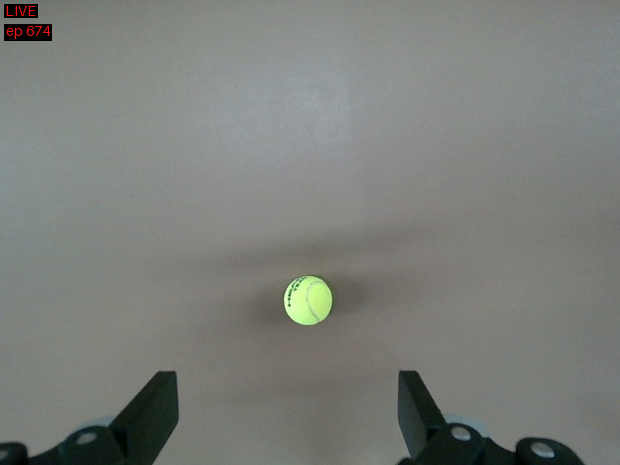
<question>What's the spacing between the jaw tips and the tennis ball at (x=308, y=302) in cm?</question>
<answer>Looks like 32 cm.</answer>
